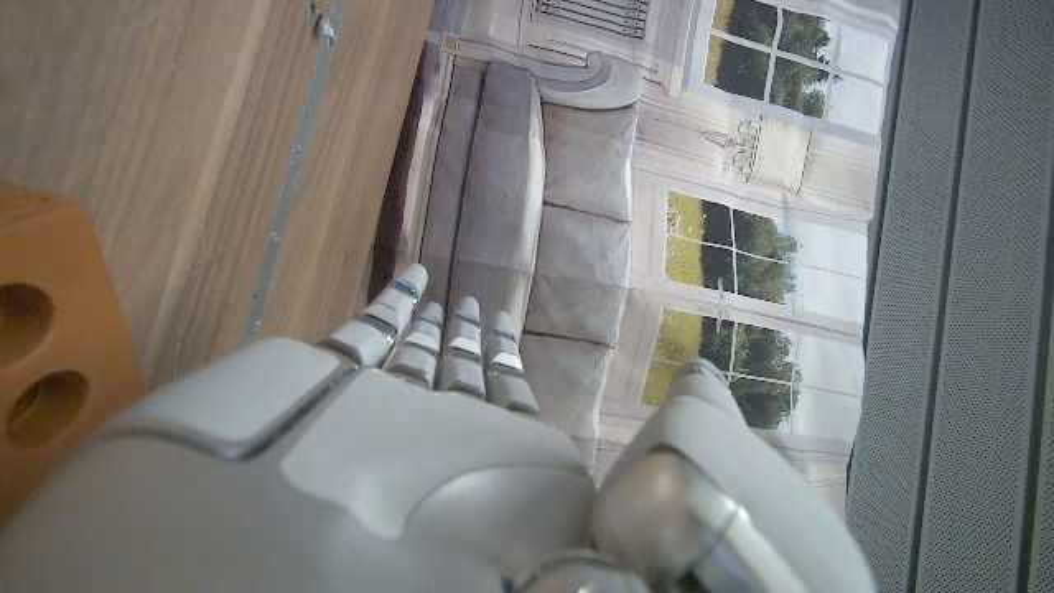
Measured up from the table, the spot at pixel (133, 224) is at 0 mm.
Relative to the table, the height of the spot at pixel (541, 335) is 273 mm.
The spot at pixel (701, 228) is 498 mm above the table.
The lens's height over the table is 144 mm.
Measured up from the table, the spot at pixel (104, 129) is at 0 mm.
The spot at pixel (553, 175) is 236 mm above the table.
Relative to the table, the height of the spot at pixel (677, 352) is 484 mm.
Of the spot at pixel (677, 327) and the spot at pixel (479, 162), the spot at pixel (479, 162) is lower.
